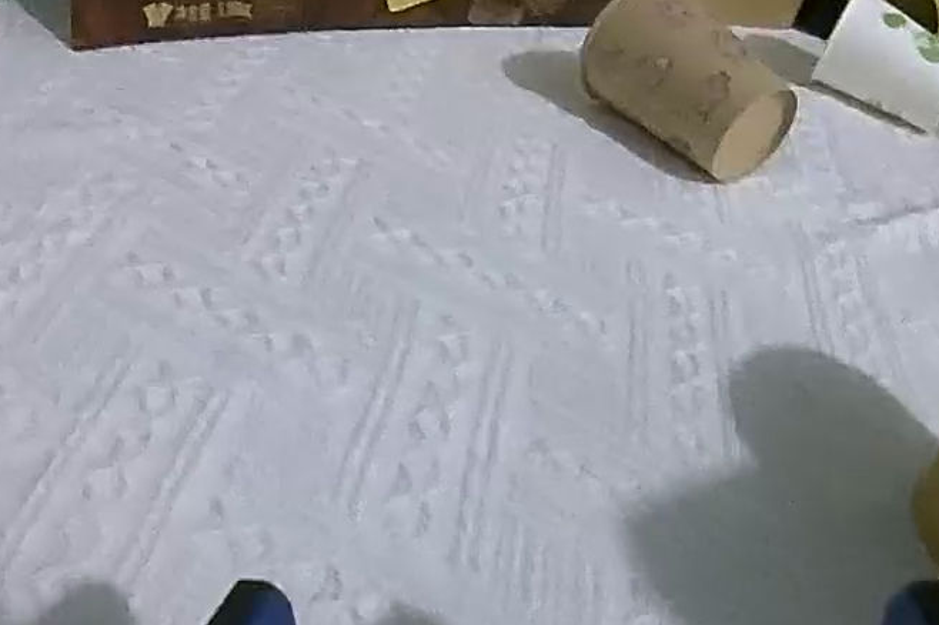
Which half of the photo could be discarded by mistake without losing the printed brown cup seen at (662, 62), left or right? Answer: Left
Which is horizontally closer to the image's left edge, the white cup seen at (884, 62) or the printed brown cup seen at (662, 62)? Answer: The printed brown cup
Where should a text box go to avoid covering the white cup seen at (884, 62), left or right? Answer: Left
